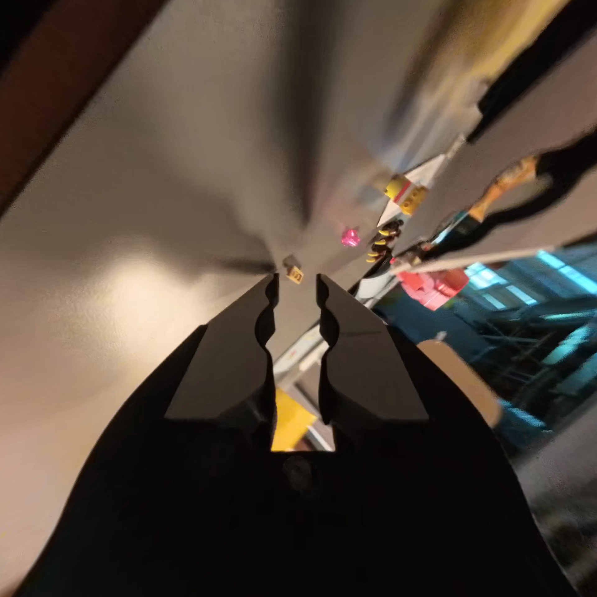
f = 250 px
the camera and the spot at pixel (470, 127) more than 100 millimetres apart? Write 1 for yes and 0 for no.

1

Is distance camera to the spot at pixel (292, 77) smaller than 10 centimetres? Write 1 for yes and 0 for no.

1

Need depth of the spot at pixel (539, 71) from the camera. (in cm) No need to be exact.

9 centimetres

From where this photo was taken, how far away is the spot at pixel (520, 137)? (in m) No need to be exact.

0.10 metres

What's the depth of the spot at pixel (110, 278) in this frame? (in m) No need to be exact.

0.08 metres

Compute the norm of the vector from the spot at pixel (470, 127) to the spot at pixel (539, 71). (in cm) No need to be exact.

15 centimetres

